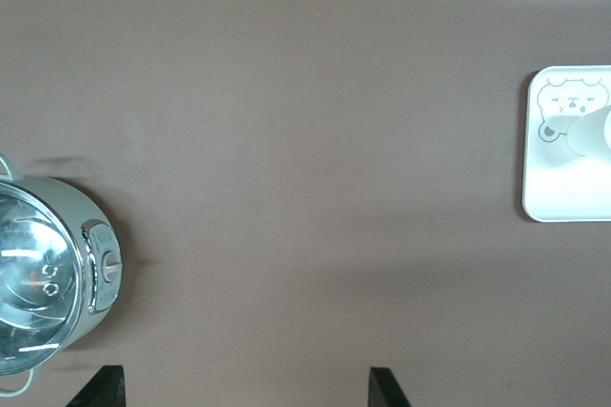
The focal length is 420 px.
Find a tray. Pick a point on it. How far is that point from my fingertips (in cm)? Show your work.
Where the fingertips would meet: pixel (246, 389), depth ≈ 16.4 cm
Tray: pixel (558, 190), depth ≈ 60.6 cm
Forward = object depth − fingertip depth = 60.6 − 16.4 = 44.2 cm
Right of the fingertips ≈ 43.2 cm
Down from the fingertips ≈ -12.5 cm
Distance = √(forward² + right² + down²) = √(44.2² + 43.2² + (-12.5)²) = 63.1 cm
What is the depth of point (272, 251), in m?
0.622
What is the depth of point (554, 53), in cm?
59.0
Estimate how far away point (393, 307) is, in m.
0.630
